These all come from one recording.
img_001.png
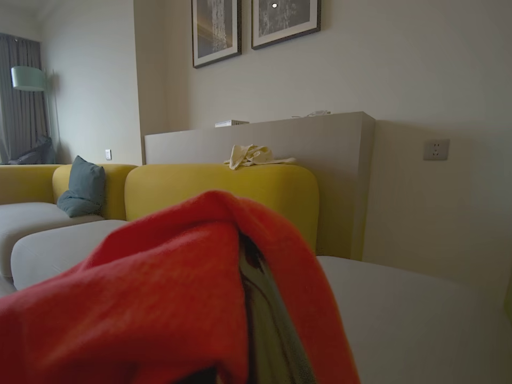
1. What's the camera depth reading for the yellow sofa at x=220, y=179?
3.4 feet
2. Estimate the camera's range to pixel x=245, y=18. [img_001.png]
5.0 feet
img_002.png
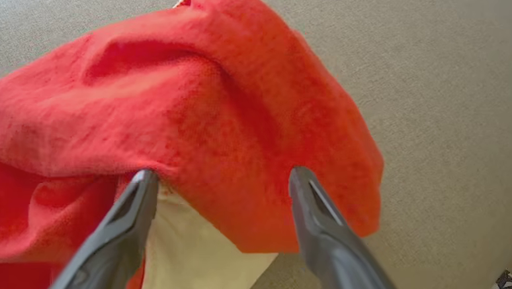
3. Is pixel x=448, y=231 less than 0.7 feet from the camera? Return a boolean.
false
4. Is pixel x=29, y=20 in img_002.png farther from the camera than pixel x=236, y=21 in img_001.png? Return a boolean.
false
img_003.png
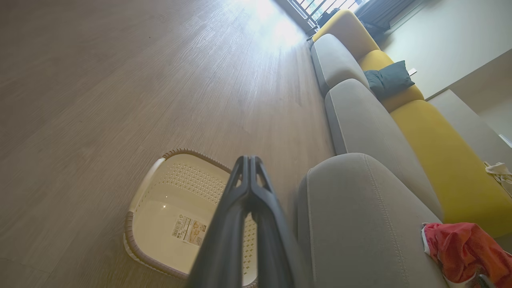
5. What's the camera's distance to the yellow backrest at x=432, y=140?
4.4 feet
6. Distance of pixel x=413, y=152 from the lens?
4.3 feet
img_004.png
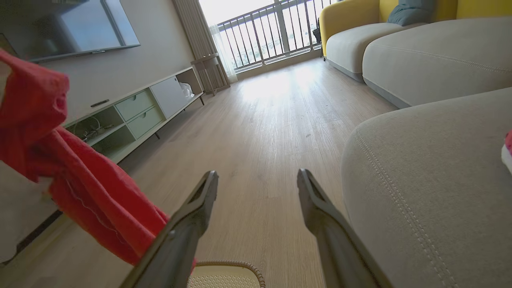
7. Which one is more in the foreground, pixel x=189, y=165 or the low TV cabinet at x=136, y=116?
pixel x=189, y=165
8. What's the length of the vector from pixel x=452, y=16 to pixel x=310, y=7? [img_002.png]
0.7 feet
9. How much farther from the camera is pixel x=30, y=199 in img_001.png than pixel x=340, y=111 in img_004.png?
2.1 feet
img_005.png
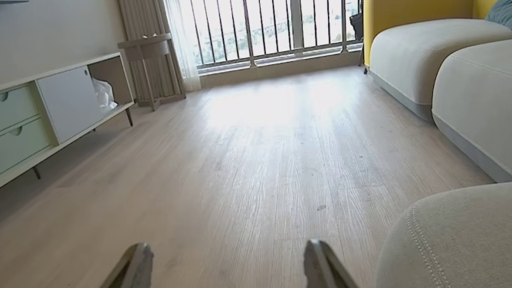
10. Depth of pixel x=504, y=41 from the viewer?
4.5 feet
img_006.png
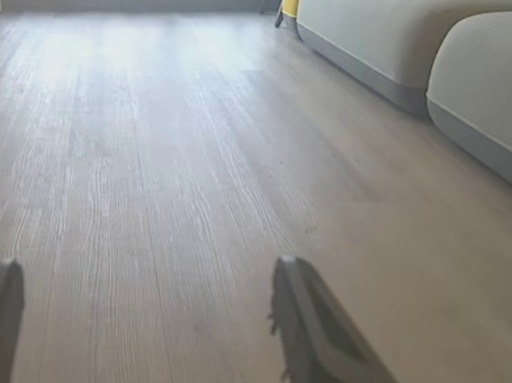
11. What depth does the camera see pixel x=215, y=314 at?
3.3 feet
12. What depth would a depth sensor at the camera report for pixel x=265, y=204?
4.5 feet
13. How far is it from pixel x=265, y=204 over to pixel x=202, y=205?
0.4 feet
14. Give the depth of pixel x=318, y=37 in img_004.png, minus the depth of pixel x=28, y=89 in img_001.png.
2.0 feet
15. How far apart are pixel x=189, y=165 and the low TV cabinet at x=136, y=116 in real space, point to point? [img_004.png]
2.1 feet
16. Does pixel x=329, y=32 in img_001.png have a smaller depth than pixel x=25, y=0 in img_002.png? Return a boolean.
false
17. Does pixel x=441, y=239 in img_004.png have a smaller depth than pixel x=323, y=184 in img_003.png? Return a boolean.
true
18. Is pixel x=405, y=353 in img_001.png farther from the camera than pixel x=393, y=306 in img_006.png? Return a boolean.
false
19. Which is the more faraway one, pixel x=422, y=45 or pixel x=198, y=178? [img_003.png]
pixel x=422, y=45
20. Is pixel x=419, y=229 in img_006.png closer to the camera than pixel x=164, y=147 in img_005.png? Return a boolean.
true
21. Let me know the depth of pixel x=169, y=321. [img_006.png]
3.2 feet
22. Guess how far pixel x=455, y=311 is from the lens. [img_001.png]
1.9 feet
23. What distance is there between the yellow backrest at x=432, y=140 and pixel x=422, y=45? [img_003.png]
4.9 feet
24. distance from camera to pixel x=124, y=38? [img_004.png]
6.2 feet
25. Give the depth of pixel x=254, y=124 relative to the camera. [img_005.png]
7.0 feet
